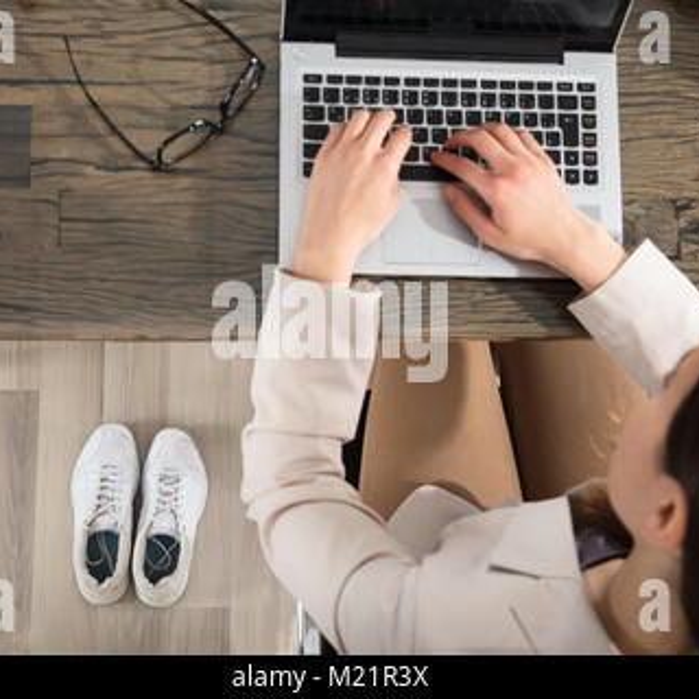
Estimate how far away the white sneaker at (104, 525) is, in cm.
143.7
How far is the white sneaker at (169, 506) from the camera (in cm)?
145.4
